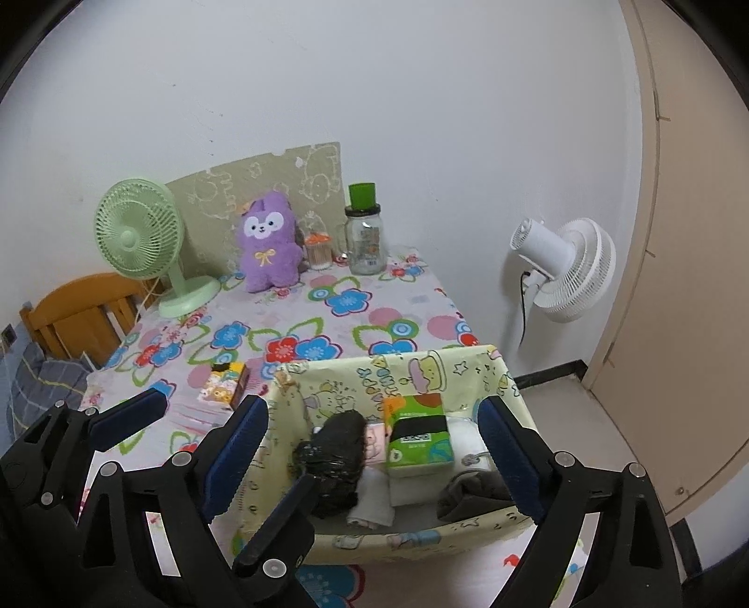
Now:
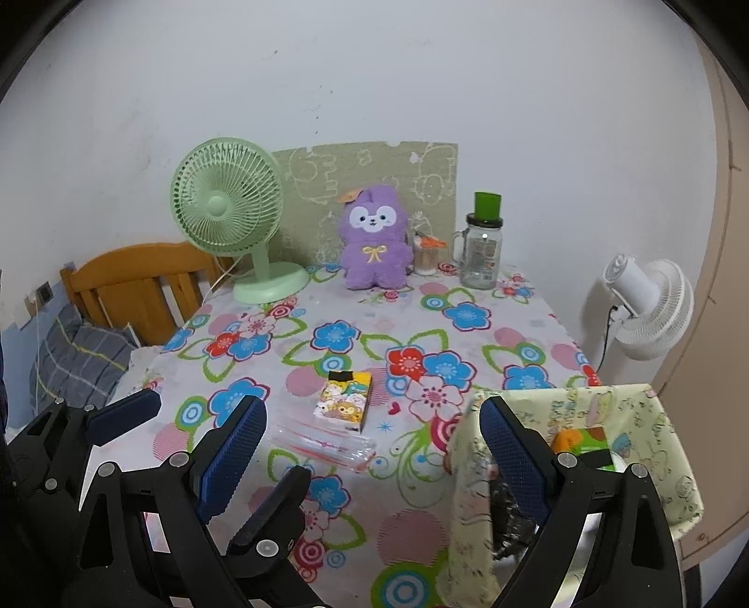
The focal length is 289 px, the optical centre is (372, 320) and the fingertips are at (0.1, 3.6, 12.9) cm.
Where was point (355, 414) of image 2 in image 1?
[225, 396]
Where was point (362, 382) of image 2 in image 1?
[235, 370]
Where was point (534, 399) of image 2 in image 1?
[336, 367]
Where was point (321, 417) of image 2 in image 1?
[202, 401]
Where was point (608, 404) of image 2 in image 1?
[435, 369]
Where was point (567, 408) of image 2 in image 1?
[378, 375]
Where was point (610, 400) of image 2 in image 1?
[435, 364]
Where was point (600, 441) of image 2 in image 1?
[432, 408]
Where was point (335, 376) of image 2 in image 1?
[217, 367]
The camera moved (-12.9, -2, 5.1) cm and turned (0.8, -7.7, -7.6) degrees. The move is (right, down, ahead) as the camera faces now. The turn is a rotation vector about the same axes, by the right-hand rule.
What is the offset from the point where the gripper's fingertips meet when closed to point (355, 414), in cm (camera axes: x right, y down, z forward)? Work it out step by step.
Match in image 1: (225, 396)
Lens distortion: too large to triangulate
Depth by eye ≈ 28.2 cm
Right of the camera ≈ -1.7 cm
Down from the camera ≈ 9.6 cm
From the fingertips = (right, down, depth) − fingertips = (-1.7, 9.6, 28.2) − (0.1, 3.6, 12.9) = (-1.8, 6.0, 15.3) cm
Between the fingers? no
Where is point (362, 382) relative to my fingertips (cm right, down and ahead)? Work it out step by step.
Match in image 1: (235, 370)
Lens distortion: too large to triangulate
Depth by eye ≈ 31.8 cm
Right of the camera = (x − centre x) × depth / focal length = (362 − 372) × 31.8 / 289 = -1.1 cm
Down from the camera = (y − centre y) × depth / focal length = (382 − 320) × 31.8 / 289 = 6.8 cm
From the fingertips = (right, down, depth) − fingertips = (-1.1, 6.8, 31.8) − (0.1, 3.6, 12.9) = (-1.2, 3.2, 18.9) cm
Between the fingers? no
